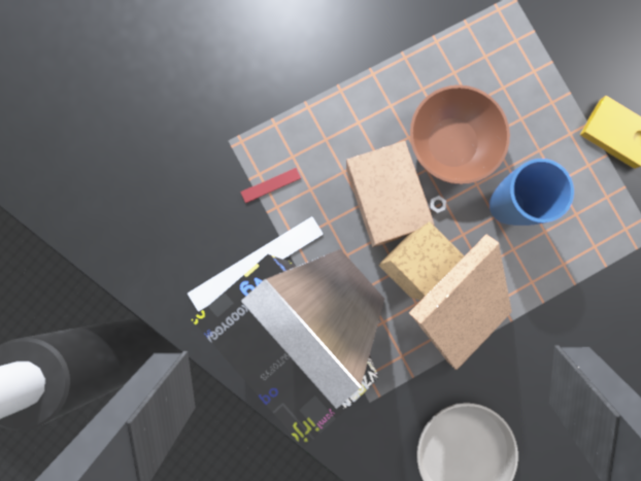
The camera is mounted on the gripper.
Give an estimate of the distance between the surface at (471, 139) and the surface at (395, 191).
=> Roughly 116 mm
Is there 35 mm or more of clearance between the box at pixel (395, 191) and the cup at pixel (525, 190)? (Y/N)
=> Y
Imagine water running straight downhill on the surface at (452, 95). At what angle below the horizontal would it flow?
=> Roughly 63 deg
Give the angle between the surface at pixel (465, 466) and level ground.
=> Roughly 0 deg
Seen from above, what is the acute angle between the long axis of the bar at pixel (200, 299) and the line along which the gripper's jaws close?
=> Roughly 31 deg
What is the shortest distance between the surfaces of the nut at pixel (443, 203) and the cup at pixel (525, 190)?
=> Roughly 47 mm
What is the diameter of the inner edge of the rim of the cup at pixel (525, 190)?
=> Roughly 53 mm
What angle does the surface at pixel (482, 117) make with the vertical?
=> Roughly 40 deg
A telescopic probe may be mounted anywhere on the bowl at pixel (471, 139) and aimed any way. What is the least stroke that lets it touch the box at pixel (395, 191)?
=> Roughly 6 mm
